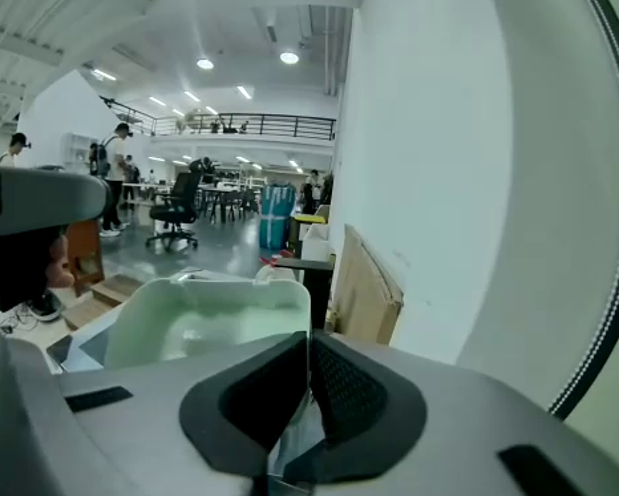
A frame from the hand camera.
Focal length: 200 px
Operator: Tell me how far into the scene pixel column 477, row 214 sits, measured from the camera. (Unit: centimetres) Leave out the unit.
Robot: 10.9
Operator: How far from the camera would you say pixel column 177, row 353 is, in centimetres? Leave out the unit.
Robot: 13.6
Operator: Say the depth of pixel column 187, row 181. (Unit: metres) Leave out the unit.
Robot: 2.390
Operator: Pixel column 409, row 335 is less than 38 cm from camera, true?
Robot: yes
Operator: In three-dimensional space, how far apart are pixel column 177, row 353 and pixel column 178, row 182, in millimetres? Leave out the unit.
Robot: 3065
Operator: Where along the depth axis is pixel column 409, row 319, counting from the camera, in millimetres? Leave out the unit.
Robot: 188
